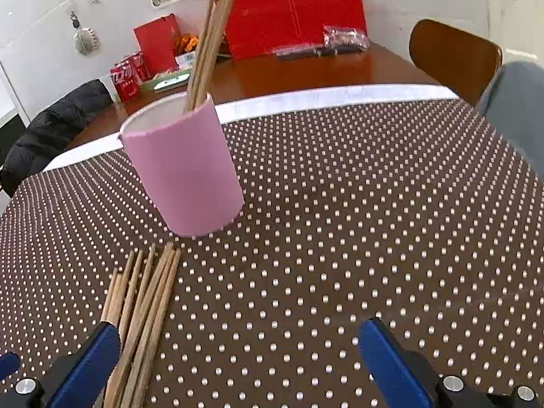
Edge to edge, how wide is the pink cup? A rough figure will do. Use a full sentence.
The breadth of the pink cup is about 0.08 m.
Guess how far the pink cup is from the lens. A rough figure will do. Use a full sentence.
Measured from the camera, the pink cup is 0.22 m away.
